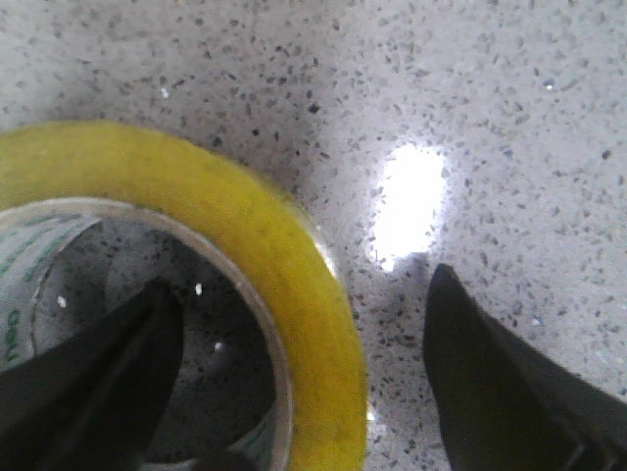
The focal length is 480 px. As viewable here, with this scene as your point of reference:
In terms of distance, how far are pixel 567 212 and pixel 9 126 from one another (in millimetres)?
163

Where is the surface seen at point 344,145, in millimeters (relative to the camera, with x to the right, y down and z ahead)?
(9, -20, 139)

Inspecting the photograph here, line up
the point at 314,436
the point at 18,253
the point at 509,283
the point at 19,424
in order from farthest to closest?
1. the point at 509,283
2. the point at 18,253
3. the point at 314,436
4. the point at 19,424

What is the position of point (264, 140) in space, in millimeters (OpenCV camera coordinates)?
(-15, -21, 139)

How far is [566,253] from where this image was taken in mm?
139

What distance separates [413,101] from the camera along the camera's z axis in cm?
13.8

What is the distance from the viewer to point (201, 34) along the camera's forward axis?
139 millimetres

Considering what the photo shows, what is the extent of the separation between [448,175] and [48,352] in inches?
4.20

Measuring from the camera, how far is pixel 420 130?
0.454 feet

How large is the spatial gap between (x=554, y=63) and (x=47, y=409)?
0.473 feet

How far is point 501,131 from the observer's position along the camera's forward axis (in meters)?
0.138

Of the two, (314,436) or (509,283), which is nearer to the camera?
(314,436)

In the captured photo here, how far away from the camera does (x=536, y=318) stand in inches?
5.48

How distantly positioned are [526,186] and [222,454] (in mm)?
109

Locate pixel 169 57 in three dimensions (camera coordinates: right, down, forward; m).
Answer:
(-0.042, -0.045, 0.139)

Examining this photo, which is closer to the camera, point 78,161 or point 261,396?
point 78,161

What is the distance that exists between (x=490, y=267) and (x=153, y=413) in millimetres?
96

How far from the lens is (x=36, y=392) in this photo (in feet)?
0.223

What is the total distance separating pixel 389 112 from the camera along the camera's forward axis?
0.139 m

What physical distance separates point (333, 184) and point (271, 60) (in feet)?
0.131

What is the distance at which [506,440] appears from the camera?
0.268ft

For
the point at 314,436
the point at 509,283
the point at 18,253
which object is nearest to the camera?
the point at 314,436

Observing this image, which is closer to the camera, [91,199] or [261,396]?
[91,199]
